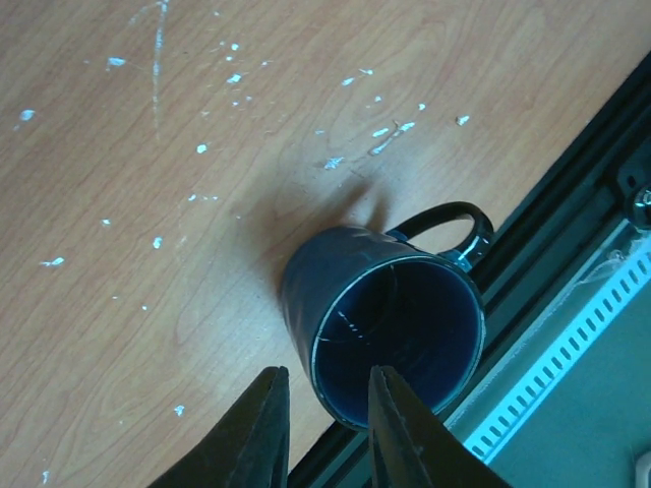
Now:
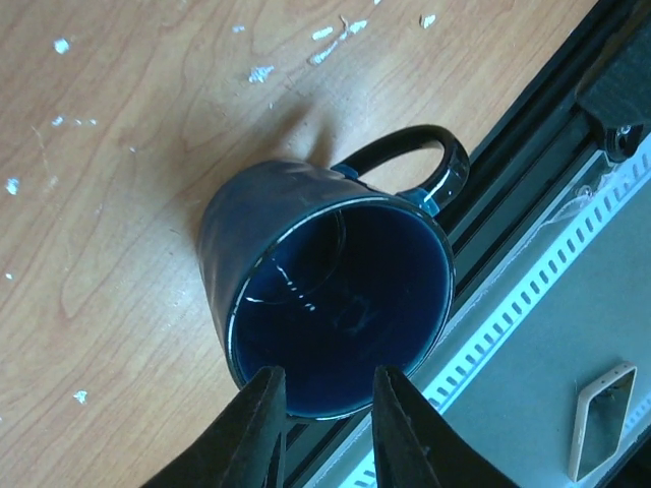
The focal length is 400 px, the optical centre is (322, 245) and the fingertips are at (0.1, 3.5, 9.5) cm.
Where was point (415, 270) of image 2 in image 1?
[453, 316]
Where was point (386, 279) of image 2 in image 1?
[430, 323]
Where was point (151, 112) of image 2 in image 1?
[253, 191]
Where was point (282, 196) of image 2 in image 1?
[348, 254]
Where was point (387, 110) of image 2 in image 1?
[430, 187]
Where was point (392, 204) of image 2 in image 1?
[433, 261]
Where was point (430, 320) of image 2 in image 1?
[466, 358]
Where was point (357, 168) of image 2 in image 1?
[406, 233]
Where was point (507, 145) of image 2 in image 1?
[537, 214]
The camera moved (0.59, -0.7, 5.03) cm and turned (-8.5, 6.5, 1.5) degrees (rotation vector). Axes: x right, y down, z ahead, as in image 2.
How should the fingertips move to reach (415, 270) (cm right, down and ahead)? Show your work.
Match in image 1: (453, 316)
Lens distortion: small
Without the rotation = (453, 316) rotated by (8.5, -6.5, -1.5) degrees = (404, 252)
Parallax in y = 252 - 270 = -18 px
Pixels from centre = 252 - 245 = 7 px
Depth = (focal length * move down - pixels from centre * move ahead) / parallax = (400 * (-0.7) - 7 * 5.03) / (-18) = (-280 - 35.21) / (-18) = -315.21 / (-18) = 17.5 cm
Right of the camera = (x - centre x) * depth / focal length = (415 - 322) * 17.5 / 400 = 4.1 cm
Down from the camera = (y - centre y) * depth / focal length = (270 - 245) * 17.5 / 400 = 1.1 cm
From the fingertips = (right, down, depth) - fingertips = (4.1, 1.1, 17.5) - (0.1, 3.5, 9.5) = (4.0, -2.4, 8.0) cm
Between the fingers? no
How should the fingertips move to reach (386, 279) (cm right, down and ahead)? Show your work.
Match in image 1: (430, 323)
Lens distortion: small, but there's too little parallax to triangulate reliably
Estimated depth ~ 18.3 cm
Right of the camera = (x - centre x) * depth / focal length = (386 - 322) * 18.3 / 400 = 2.9 cm
Down from the camera = (y - centre y) * depth / focal length = (279 - 245) * 18.3 / 400 = 1.6 cm
From the fingertips = (right, down, depth) - fingertips = (2.9, 1.6, 18.3) - (0.1, 3.5, 9.5) = (2.8, -1.9, 8.8) cm
Between the fingers? no
